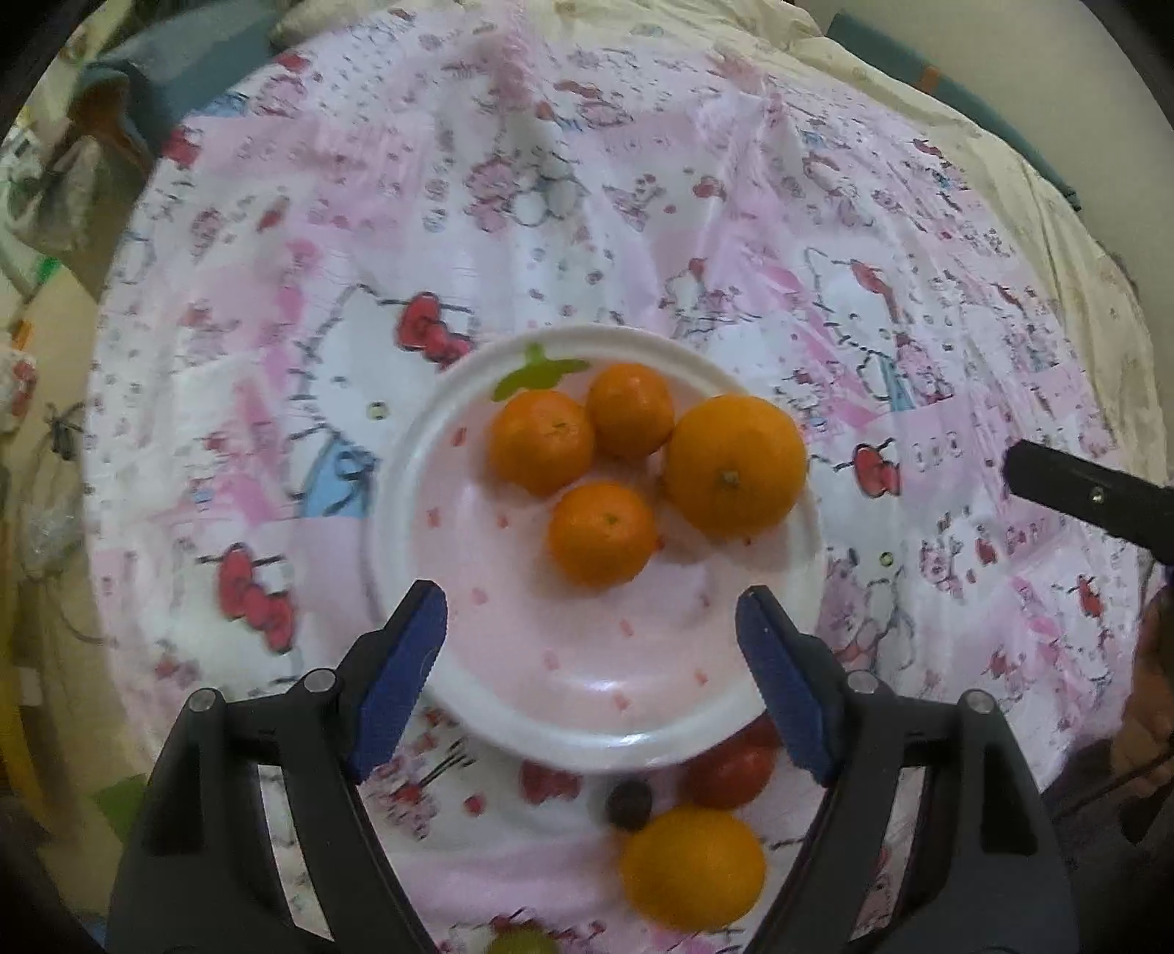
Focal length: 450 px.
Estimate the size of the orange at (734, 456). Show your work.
True span ≈ 5.9 cm
Opposite edges: (734, 395), (734, 535)
Span in the image = 535 − 395 = 140 px
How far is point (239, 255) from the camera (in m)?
0.196
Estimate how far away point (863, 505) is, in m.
0.215
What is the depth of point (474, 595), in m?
0.179
